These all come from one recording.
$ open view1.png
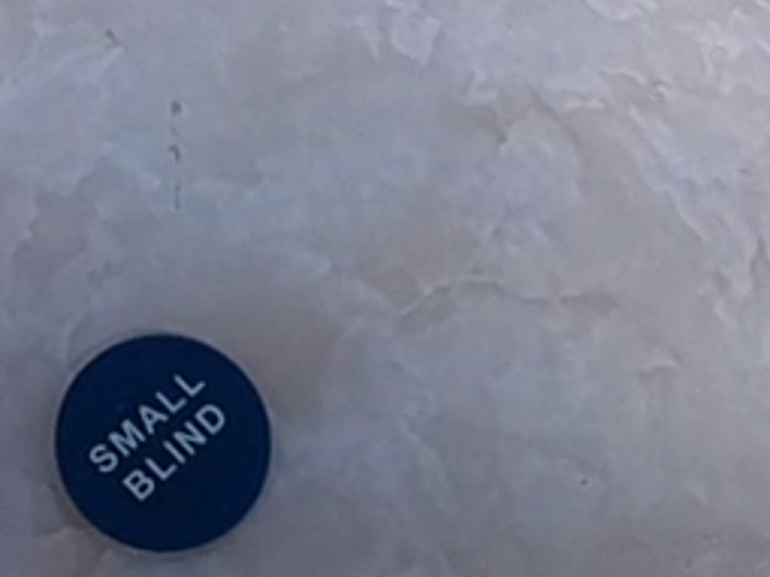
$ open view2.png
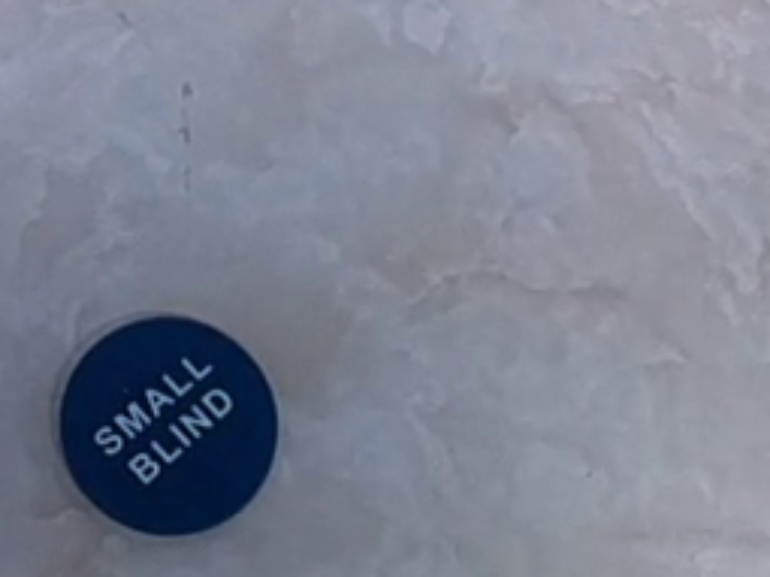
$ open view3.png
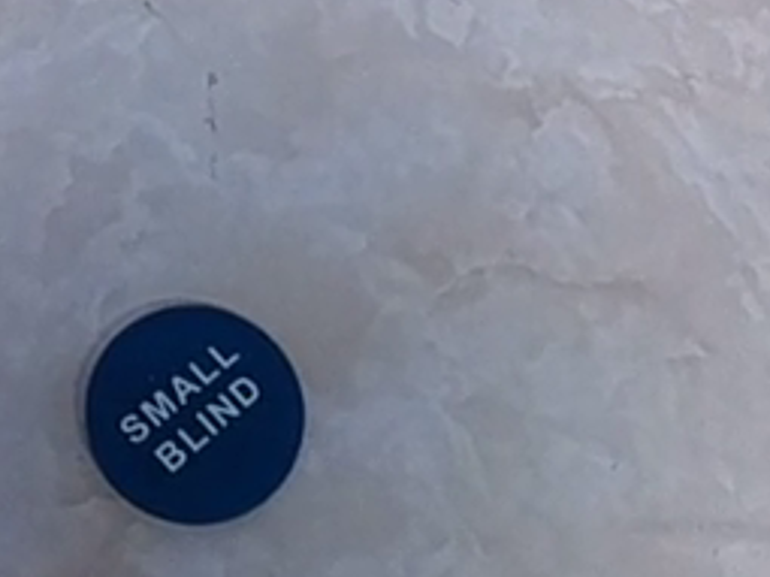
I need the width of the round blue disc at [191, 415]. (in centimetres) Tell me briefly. Probably around 4.9 centimetres.
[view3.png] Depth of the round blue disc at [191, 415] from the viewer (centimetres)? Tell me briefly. Roughly 22.9 centimetres from the viewpoint.
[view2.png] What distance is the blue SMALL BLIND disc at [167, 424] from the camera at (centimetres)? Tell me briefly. Somewhere near 23.0 centimetres.
